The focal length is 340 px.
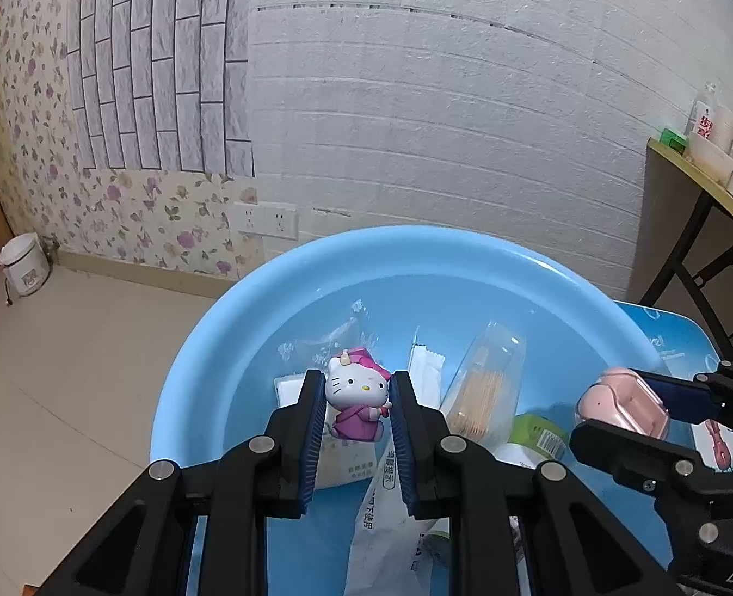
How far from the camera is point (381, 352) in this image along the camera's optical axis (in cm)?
22.2

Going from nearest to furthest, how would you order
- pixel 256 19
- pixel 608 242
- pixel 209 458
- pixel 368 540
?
1. pixel 209 458
2. pixel 368 540
3. pixel 256 19
4. pixel 608 242

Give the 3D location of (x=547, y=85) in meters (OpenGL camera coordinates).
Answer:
(0.359, 0.415, -0.487)

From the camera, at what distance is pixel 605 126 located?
0.507 meters

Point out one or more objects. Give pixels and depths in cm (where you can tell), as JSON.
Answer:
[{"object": "tiled floor", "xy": [60, 351]}, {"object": "Hello Kitty figurine", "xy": [356, 400], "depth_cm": 11.1}, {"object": "white brick wall", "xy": [441, 117], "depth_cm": 58.3}, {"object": "white rice cooker", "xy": [24, 272]}, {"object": "shelf", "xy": [724, 198]}, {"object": "blue basin", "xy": [207, 362], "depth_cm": 12.6}]

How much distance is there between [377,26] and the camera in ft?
1.547

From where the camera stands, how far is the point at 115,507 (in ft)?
0.152

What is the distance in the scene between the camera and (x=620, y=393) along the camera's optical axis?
0.333ft

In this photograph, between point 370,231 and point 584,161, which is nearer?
point 370,231

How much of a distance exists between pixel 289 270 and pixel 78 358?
3.762 feet

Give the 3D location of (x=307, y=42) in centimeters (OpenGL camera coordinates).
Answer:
(-11.2, 49.8, -50.5)

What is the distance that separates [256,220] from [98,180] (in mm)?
601

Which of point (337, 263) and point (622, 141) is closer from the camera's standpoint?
point (337, 263)

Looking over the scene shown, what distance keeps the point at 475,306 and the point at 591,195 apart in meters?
0.648

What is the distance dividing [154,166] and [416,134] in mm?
689

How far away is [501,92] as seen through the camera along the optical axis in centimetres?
52.2

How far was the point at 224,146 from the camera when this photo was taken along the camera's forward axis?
681 millimetres

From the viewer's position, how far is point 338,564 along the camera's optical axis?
12.7 cm
